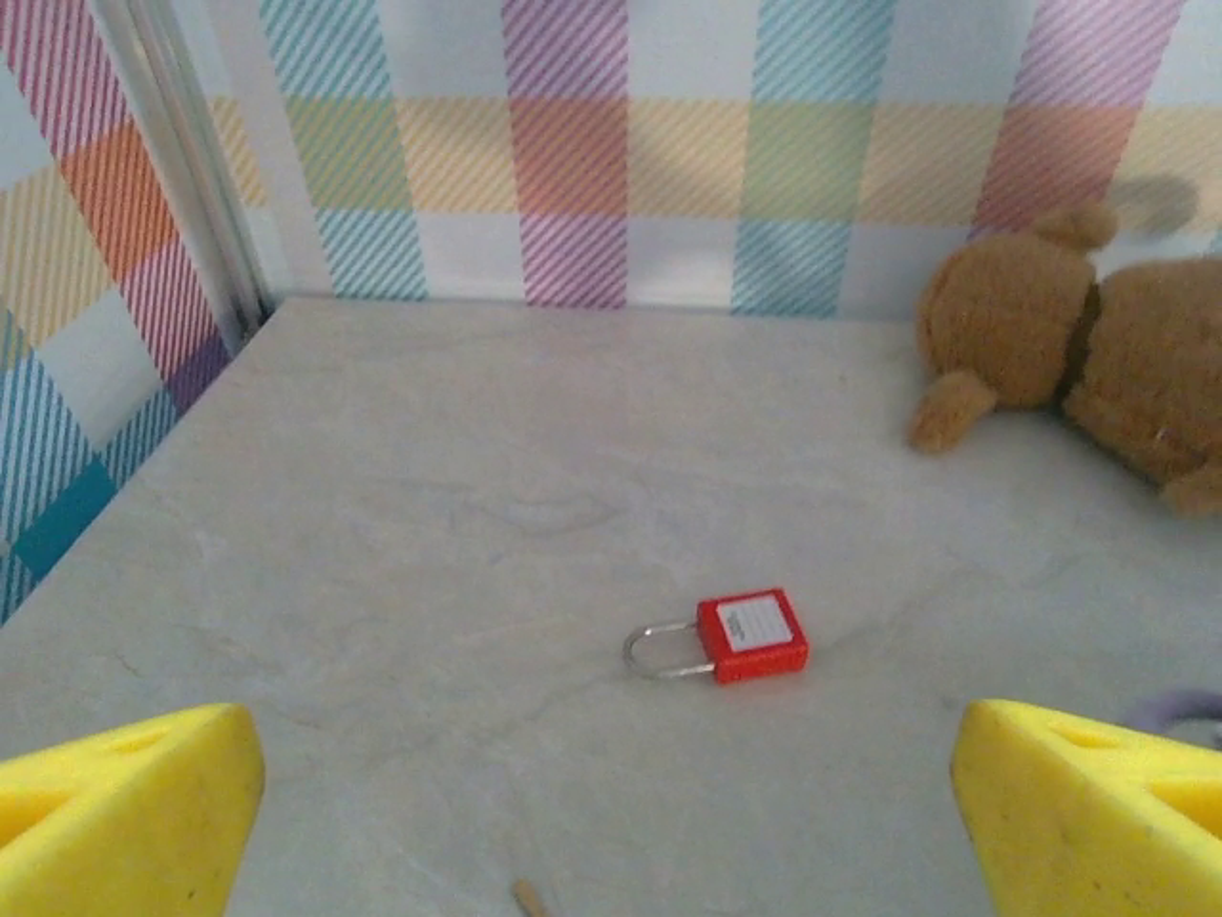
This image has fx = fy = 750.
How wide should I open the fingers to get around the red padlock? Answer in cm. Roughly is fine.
4 cm
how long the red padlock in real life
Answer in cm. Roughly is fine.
9 cm
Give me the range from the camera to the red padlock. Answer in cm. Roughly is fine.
36 cm
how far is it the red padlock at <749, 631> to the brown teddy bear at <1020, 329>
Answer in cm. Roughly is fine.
28 cm
